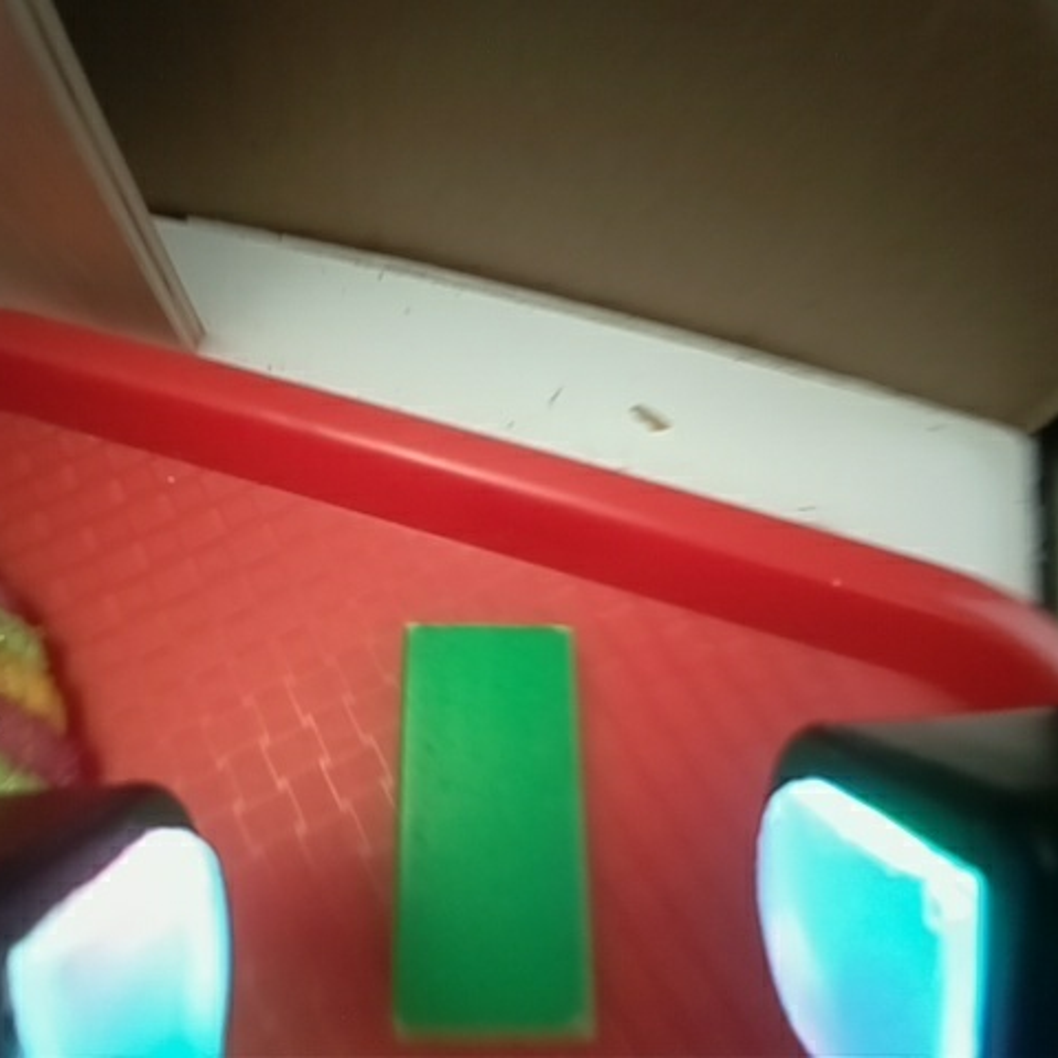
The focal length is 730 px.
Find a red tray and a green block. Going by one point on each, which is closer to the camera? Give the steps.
Red tray: pixel (270, 463), depth ≈ 15.9 cm
Green block: pixel (490, 829), depth ≈ 12.1 cm
Compare the depths: 12.1 < 15.9
Closer to the camera: green block
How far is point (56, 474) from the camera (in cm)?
16.2
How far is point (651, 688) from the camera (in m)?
0.149
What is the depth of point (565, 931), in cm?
11.4
